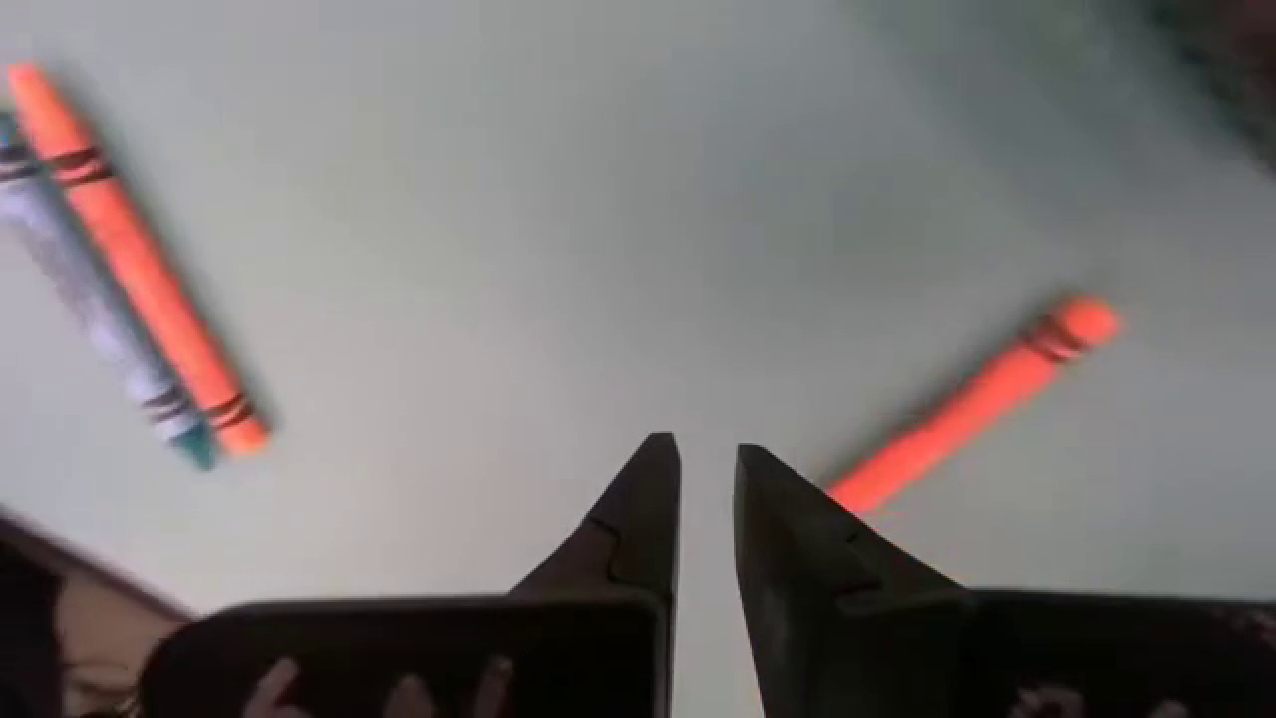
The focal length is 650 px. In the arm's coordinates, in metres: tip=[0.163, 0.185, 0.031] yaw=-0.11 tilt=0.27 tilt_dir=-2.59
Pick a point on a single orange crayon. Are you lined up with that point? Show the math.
Single orange crayon: pixel (979, 405)
Going straight down, the gripper lands at: (736, 353)
Gap right in the image ≈ 0.052 m
Gap up in the image ≈ -0.006 m
Image right, in the arm's axes = (cos(yaw), sin(yaw)) = (cos(-0.11), sin(-0.11)) = (0.994, -0.110)
Image up, in the arm's axes = (-sin(yaw), cos(yaw)) = (0.110, 0.994)
Move = gap right × image right + gap up × image up = 0.052 × (0.994, -0.110) + (-0.006) × (0.110, 0.994) = (0.051, -0.012) m
Target = tip + move = (0.163, 0.185) + (0.051, -0.012) = (0.214, 0.173) m
Length of the move = √(0.051² + (-0.012)²) = 0.052 m
Lined up (within 0.02 m)? 0.052 ≥ 0.02, so no
